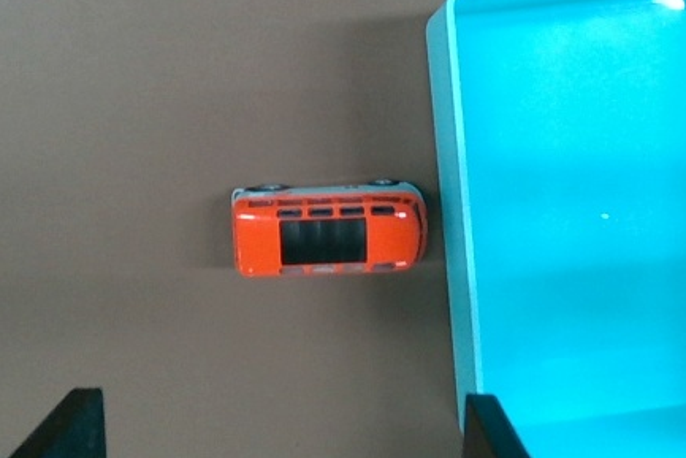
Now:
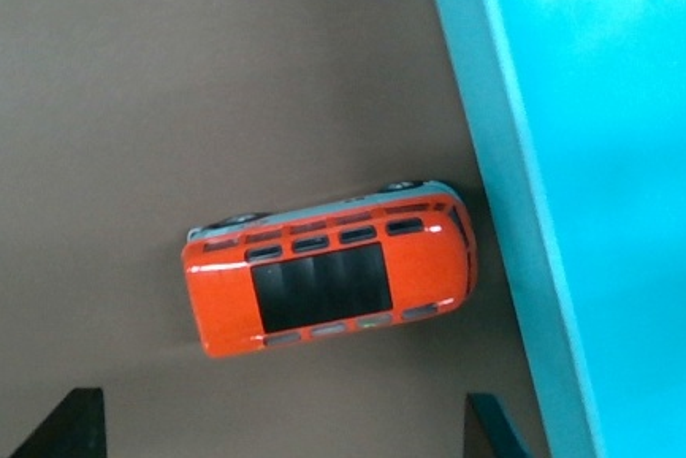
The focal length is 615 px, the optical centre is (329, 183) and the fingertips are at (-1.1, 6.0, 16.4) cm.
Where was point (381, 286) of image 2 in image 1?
[361, 246]
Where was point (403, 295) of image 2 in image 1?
[374, 254]
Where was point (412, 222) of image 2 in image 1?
[388, 208]
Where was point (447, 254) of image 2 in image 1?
[407, 233]
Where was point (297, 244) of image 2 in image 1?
[312, 211]
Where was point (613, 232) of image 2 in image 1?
[522, 235]
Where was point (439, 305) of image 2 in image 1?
[396, 264]
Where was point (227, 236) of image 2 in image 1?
[264, 198]
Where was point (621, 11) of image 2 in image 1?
[553, 88]
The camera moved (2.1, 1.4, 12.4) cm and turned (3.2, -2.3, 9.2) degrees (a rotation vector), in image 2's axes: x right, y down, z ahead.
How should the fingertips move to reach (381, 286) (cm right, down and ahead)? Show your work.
Same point in image 1: (361, 246)
Lens distortion: small
Without the rotation = (361, 246) rotated by (-3.2, 2.3, -9.2) degrees = (399, 273)
Shift in x = 399 - 381 = 18 px
Pixels from centre = 399 - 329 = 70 px
Depth = (focal length · move right - pixels from centre · move ahead) / shift = (615 · 2.1 - 70 · 12.4) / 18 = (1291.5 - 868) / 18 = 423.5 / 18 = 23.5 cm
Right of the camera = (x - centre x) · depth / focal length = (381 - 329) · 23.5 / 615 = 2.0 cm
Down from the camera = (y - centre y) · depth / focal length = (286 - 183) · 23.5 / 615 = 3.9 cm
From the fingertips = (right, down, depth) - fingertips = (2.0, 3.9, 23.5) - (-1.1, 6.0, 16.4) = (3.1, -2.1, 7.1) cm
Between the fingers? no
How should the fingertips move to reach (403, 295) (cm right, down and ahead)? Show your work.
Same point in image 1: (374, 254)
Lens distortion: small, but there's too little parallax to triangulate reliably
Estimated depth ≈ 23.5 cm
Right of the camera = (x - centre x) · depth / focal length = (403 - 329) · 23.5 / 615 = 2.8 cm
Down from the camera = (y - centre y) · depth / focal length = (295 - 183) · 23.5 / 615 = 4.3 cm
From the fingertips = (right, down, depth) - fingertips = (2.8, 4.3, 23.5) - (-1.1, 6.0, 16.4) = (3.9, -1.7, 7.1) cm
Between the fingers? no
